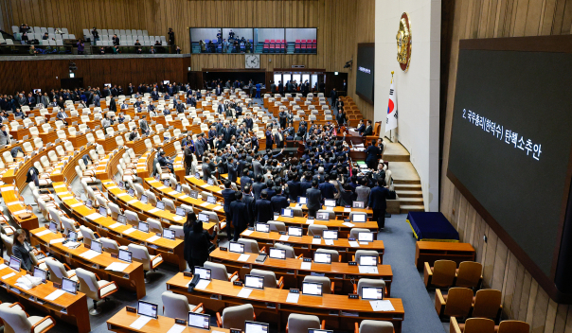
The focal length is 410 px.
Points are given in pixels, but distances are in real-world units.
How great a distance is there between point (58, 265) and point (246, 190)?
4.85 meters

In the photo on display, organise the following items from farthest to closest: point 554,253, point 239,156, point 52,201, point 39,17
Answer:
1. point 39,17
2. point 239,156
3. point 52,201
4. point 554,253

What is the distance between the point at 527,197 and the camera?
556 cm

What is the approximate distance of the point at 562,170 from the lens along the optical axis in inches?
186

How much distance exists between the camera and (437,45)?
1033cm

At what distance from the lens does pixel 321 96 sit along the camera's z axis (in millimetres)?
28481

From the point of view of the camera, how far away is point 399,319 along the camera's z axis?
232 inches

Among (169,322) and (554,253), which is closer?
(554,253)

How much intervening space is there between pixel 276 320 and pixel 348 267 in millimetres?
1558

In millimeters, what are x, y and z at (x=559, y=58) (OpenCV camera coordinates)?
(3257, -1292, 4903)

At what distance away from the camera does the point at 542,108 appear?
525 cm

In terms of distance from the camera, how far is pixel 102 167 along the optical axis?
1389cm

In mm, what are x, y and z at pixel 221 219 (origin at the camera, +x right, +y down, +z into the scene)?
(-1676, 1383, 10668)

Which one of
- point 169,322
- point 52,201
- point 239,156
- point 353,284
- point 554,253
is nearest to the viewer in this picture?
point 554,253

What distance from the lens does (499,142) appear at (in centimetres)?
653

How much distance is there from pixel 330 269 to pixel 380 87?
12962mm

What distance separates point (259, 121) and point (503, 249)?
53.6 feet

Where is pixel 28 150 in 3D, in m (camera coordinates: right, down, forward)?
(-9.85, -0.60, 15.88)

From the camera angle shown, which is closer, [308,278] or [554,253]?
[554,253]

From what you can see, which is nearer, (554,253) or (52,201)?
(554,253)

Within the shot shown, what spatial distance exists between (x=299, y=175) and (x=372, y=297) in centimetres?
649

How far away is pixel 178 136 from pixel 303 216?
1092cm

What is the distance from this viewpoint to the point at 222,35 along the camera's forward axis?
3089 centimetres
